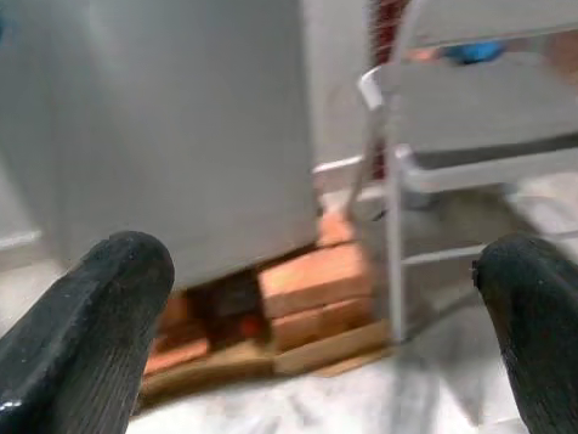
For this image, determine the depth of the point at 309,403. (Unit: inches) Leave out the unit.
35.9
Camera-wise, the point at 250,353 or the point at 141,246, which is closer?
point at 141,246
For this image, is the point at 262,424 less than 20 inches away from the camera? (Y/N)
N.
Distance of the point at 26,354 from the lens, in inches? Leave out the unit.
2.4
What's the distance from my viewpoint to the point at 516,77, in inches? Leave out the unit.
38.1
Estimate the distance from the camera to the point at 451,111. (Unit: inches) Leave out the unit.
35.4
